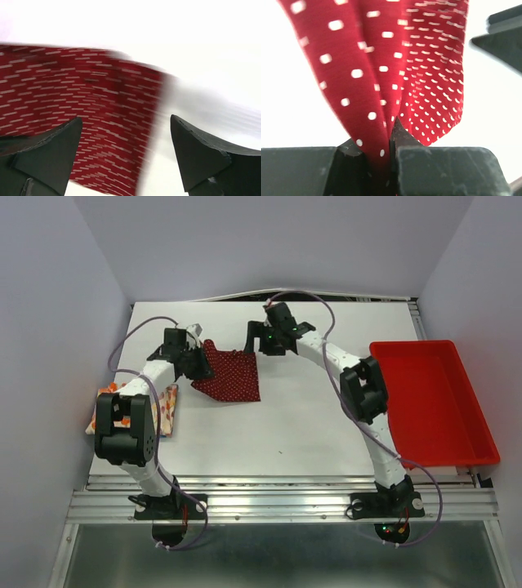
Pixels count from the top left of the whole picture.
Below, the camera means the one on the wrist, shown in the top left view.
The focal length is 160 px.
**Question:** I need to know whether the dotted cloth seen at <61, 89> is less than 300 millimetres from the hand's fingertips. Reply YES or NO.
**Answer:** YES

